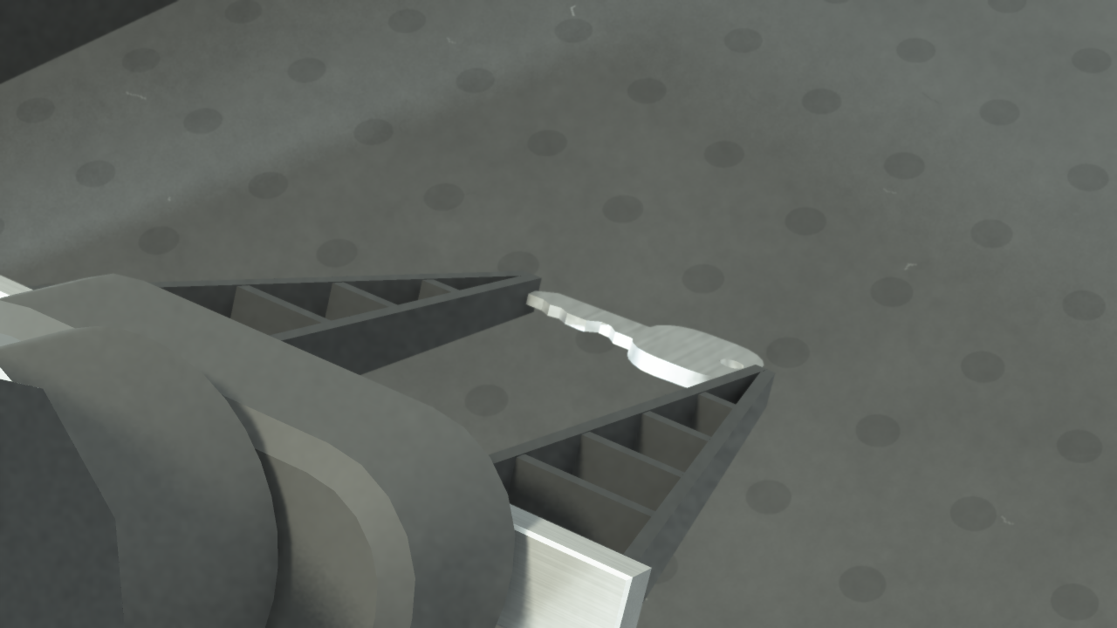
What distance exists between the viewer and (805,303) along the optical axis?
83.1 cm

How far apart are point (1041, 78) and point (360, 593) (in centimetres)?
60.4

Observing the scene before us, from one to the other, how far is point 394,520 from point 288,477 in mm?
14

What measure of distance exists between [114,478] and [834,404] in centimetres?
50.7

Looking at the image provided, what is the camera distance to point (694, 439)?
408mm

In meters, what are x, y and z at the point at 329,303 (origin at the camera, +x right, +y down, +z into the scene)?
(-0.036, -0.002, 0.437)

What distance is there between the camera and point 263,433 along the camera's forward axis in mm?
336

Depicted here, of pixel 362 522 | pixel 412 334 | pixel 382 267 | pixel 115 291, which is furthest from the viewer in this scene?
pixel 382 267

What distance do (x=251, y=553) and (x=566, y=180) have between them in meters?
0.553

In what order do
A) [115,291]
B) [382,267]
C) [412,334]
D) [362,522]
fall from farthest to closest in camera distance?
1. [382,267]
2. [412,334]
3. [115,291]
4. [362,522]

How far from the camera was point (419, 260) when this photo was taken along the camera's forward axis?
0.852 meters

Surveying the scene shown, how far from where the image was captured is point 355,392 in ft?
1.152

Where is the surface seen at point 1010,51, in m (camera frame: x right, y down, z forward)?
(0.147, -0.086, 0.908)

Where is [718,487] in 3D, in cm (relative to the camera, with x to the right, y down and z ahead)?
(4.5, 4.8, 78.1)

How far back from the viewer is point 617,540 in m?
0.374

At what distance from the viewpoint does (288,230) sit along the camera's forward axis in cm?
86.5

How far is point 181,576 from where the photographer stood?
1.036 ft

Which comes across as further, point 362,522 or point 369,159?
point 369,159

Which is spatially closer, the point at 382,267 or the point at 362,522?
the point at 362,522

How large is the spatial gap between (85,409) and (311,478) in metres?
0.030

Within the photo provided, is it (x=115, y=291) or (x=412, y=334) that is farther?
(x=412, y=334)

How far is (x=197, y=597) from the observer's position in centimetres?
31.9
